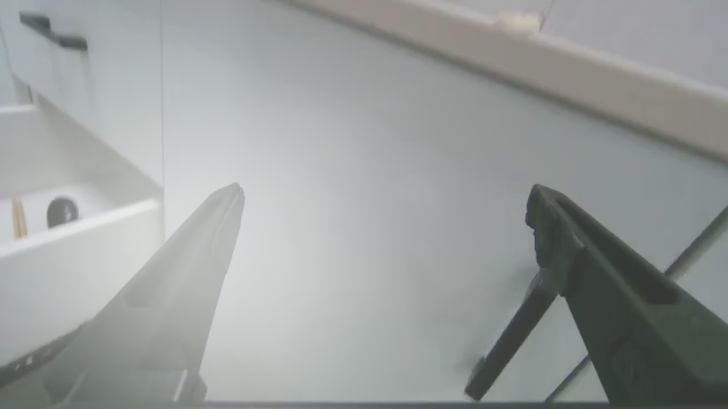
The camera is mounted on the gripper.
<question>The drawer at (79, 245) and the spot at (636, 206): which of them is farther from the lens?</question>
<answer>the drawer at (79, 245)</answer>
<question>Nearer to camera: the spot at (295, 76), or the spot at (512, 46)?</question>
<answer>the spot at (512, 46)</answer>
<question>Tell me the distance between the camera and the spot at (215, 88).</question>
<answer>30.3 cm</answer>
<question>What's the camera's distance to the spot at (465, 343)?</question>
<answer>25.0 cm</answer>
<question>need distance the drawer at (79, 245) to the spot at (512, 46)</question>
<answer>43.3 cm</answer>
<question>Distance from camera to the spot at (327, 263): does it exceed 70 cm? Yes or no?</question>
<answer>no</answer>
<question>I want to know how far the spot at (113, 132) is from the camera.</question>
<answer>43.1 cm</answer>
